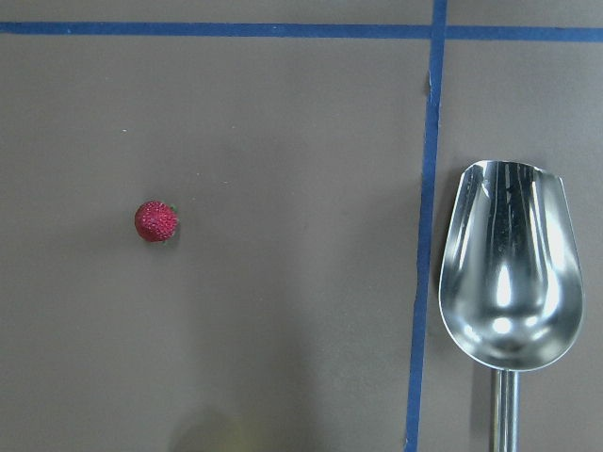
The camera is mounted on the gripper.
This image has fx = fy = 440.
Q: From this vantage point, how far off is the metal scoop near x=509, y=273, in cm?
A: roughly 32.2 centimeters
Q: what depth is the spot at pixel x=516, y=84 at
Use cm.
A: roughly 32.4 centimeters
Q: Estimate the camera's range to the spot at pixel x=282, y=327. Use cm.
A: roughly 35.1 centimeters
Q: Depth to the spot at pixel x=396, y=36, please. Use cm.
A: roughly 32.7 centimeters
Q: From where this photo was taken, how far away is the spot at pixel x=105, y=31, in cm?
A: roughly 34.2 centimeters
